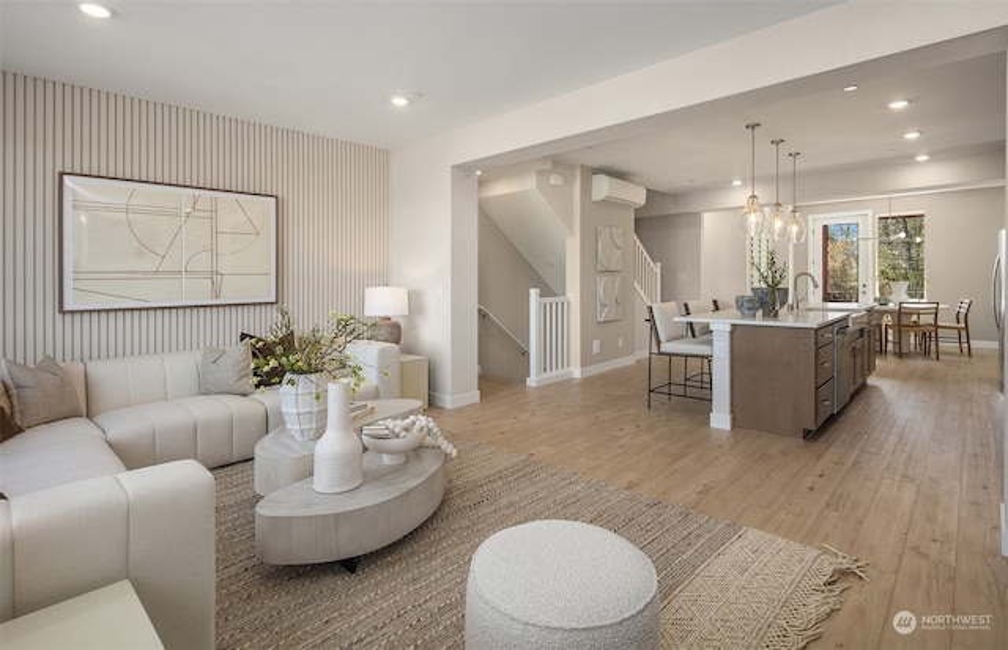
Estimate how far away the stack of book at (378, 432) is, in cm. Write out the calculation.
Edge pixels: (361, 432), (395, 435)
Actual span ≈ 16.3 cm
Apparent span = √((395 - 361)² + (435 - 432)²) = 34 px
Focal length ≈ 540 px
Depth = focal length × actual span / apparent span = 540 × 16.3 / 34 = 258.9 cm
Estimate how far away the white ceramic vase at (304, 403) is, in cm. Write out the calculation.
Edge pixels: (304, 374), (304, 441)
Actual span ≈ 33.5 cm
Apparent span = 441 - 374 = 67 px
Depth = focal length × actual span / apparent span = 540 × 33.5 / 67 = 270.0 cm
